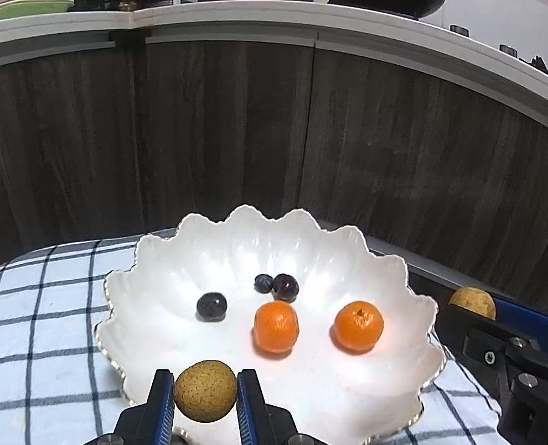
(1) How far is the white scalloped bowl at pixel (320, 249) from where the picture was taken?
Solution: The camera is 37.2 centimeters from the white scalloped bowl at pixel (320, 249).
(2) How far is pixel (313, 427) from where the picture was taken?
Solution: The camera is 22.2 centimeters from pixel (313, 427).
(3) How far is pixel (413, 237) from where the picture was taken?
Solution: The camera is 57.3 centimeters from pixel (413, 237).
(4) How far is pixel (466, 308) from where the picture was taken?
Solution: The camera is 13.5 centimeters from pixel (466, 308).
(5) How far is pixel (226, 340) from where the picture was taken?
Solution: The camera is 28.9 centimeters from pixel (226, 340).
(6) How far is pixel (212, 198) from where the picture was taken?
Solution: The camera is 71.0 centimeters from pixel (212, 198).
